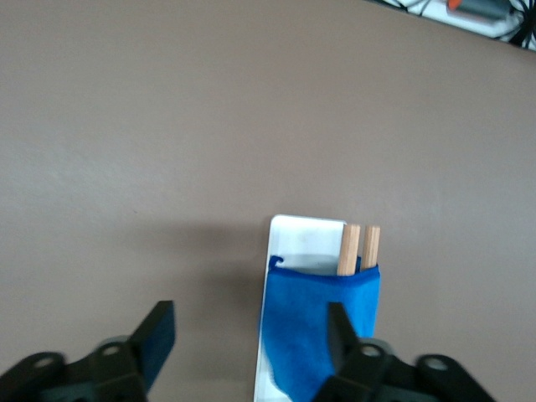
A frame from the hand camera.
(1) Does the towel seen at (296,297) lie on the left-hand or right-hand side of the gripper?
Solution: right
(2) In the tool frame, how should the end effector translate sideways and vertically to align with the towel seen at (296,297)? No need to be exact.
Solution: right 0.04 metres, down 0.05 metres
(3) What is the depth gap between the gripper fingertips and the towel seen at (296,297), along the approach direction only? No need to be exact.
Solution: roughly 0.16 metres
